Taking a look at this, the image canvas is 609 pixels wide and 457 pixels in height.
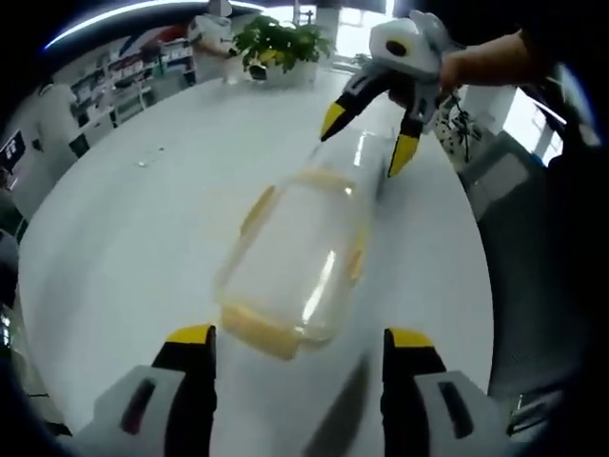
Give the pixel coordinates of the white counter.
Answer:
(124, 237)

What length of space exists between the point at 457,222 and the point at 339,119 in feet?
0.726

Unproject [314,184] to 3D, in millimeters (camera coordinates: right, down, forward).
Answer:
(16, -64, 244)

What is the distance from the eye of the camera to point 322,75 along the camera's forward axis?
0.911m

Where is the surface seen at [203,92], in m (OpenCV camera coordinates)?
(-0.411, -0.596, 0.605)

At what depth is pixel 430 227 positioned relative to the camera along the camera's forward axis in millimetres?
220

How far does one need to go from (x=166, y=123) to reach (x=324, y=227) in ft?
1.772

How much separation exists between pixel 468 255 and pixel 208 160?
398 mm

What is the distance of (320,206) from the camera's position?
0.223m

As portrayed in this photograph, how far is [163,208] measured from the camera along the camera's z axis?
8.23 inches

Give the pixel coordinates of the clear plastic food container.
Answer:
[300,257]

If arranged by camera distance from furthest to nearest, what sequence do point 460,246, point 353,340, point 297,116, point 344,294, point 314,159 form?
1. point 297,116
2. point 314,159
3. point 460,246
4. point 344,294
5. point 353,340

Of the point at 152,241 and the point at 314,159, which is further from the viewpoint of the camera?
the point at 314,159

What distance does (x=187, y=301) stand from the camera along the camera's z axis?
14.8 cm

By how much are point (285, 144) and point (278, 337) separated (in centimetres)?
28.5

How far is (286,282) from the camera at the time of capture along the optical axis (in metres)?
0.167

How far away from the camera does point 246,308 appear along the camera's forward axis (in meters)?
0.150

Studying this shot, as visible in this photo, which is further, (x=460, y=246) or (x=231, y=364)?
(x=460, y=246)

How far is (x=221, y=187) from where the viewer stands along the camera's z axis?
235mm
